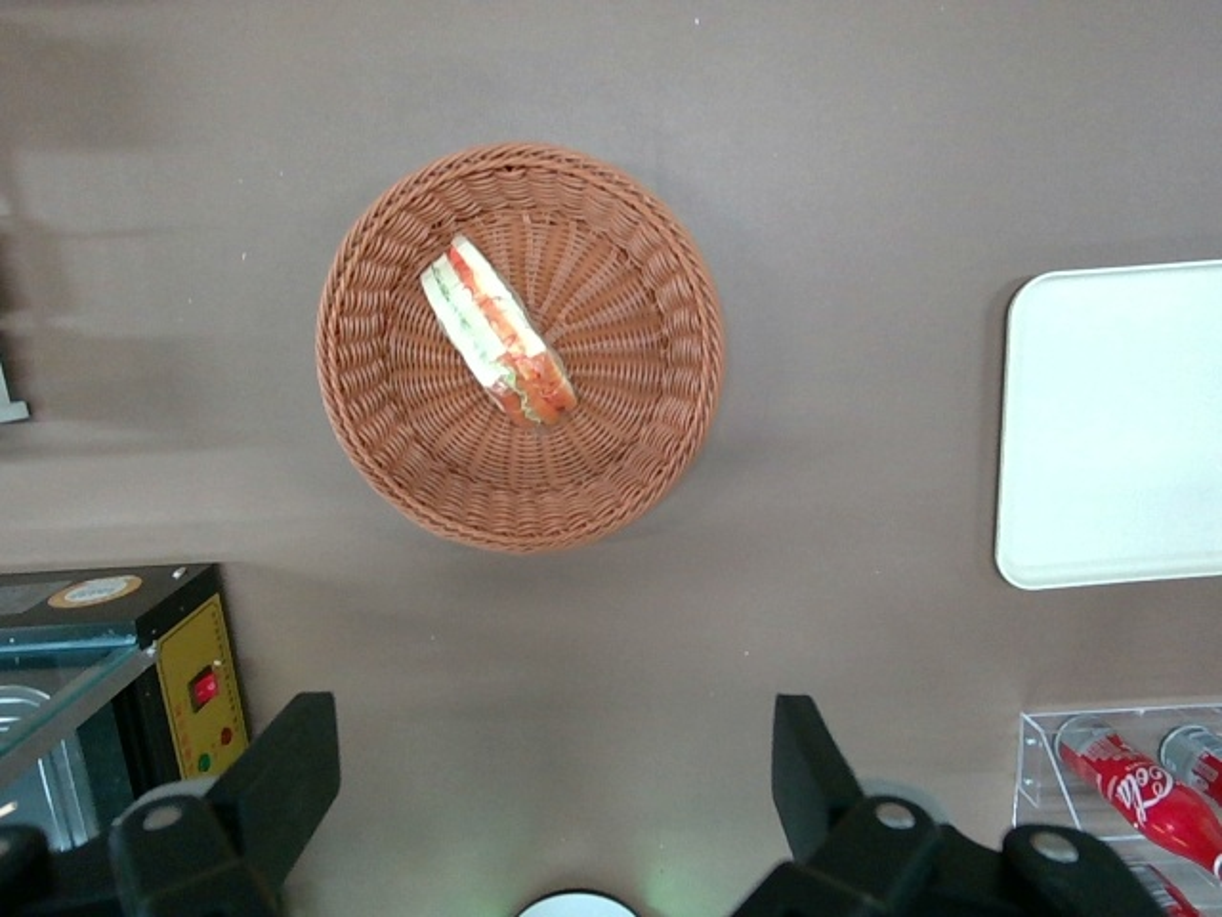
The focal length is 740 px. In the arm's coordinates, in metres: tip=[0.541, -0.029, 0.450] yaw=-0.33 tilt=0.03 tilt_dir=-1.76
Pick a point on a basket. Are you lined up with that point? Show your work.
Basket: pixel (403, 461)
Going straight down, the gripper lands at: (595, 424)
Offset right in the picture ≈ -0.148 m
Offset up in the picture ≈ -0.023 m
Picture right, in the arm's axes = (cos(yaw), sin(yaw)) = (cos(-0.33), sin(-0.33)) = (0.946, -0.324)
Picture up, in the arm's axes = (-sin(yaw), cos(yaw)) = (0.324, 0.946)
Move = offset right · picture right + offset up · picture up = -0.148 · (0.946, -0.324) + (-0.023) · (0.324, 0.946) = (-0.147, 0.026) m
Goal = tip + move = (0.541, -0.029) + (-0.147, 0.026) = (0.394, -0.003) m
Distance to move = √((-0.147)² + 0.026²) = 0.149 m
Lined up (within 0.02 m)? 0.149 ≥ 0.02, so no
